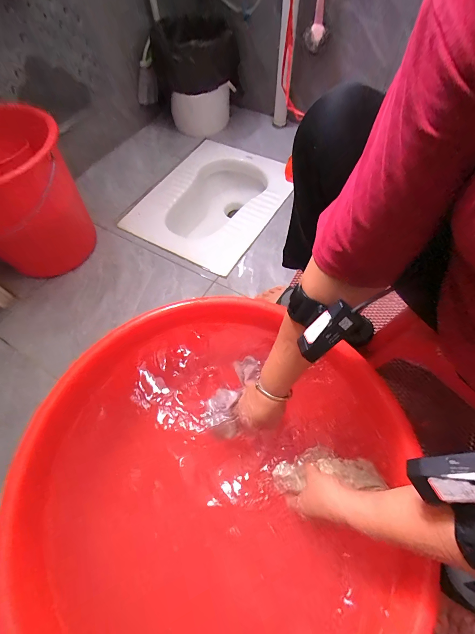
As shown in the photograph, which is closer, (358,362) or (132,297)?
(358,362)

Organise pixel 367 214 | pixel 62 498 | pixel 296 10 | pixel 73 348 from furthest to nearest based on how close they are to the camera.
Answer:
pixel 296 10
pixel 73 348
pixel 62 498
pixel 367 214

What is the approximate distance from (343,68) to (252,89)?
0.314 m

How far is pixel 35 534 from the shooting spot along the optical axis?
36.3 cm

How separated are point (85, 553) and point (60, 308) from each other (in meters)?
0.550

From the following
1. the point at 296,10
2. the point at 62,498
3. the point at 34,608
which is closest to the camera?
the point at 34,608

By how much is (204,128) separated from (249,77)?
22.9 centimetres

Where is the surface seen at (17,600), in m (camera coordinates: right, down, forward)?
(-0.253, 0.325, 0.321)

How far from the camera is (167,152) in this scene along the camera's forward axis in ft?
3.287

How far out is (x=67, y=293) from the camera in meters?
0.744

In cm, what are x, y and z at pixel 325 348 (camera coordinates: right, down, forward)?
(9.3, 3.4, 29.8)

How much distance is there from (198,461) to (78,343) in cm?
45.0

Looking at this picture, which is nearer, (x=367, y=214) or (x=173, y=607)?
(x=367, y=214)

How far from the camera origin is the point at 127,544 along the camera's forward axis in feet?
1.285

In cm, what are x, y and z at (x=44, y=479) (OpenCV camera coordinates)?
(-27.5, 23.2, 39.7)

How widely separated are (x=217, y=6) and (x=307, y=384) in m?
1.136

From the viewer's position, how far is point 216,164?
100.5 centimetres

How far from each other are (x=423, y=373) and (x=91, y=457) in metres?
0.634

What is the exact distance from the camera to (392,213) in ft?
0.762

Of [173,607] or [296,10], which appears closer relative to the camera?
[173,607]

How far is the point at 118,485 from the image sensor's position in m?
0.433

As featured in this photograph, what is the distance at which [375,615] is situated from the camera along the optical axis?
0.322m

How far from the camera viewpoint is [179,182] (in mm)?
960
